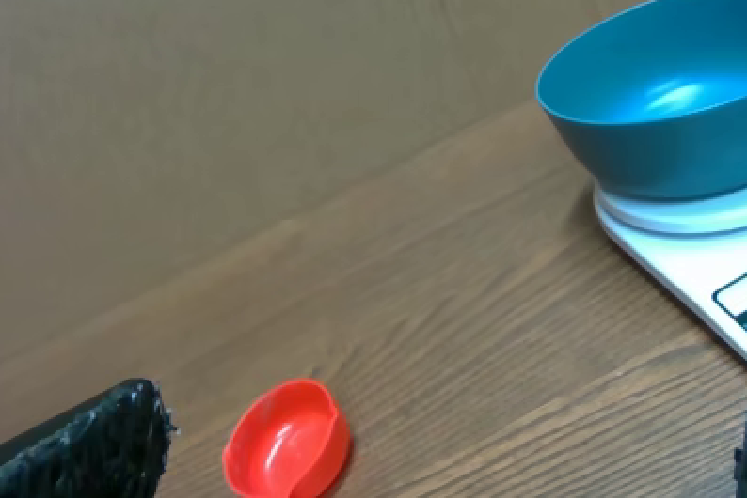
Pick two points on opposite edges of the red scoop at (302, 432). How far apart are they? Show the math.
True size ≈ 6.6 cm
Edges: (244, 496), (334, 398)
Size in pixels = √((334 - 244)² + (496 - 398)²) = 133 px
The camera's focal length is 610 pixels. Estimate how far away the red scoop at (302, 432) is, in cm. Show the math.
Depth = focal length · true size / size in pixels = 610 · 6.6 / 133 = 30.3 cm
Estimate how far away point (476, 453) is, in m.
0.294
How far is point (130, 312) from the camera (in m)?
0.575
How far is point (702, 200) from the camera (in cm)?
31.9
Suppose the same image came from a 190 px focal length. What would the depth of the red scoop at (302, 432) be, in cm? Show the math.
Depth = focal length · true size / size in pixels = 190 · 6.6 / 133 = 9.4 cm
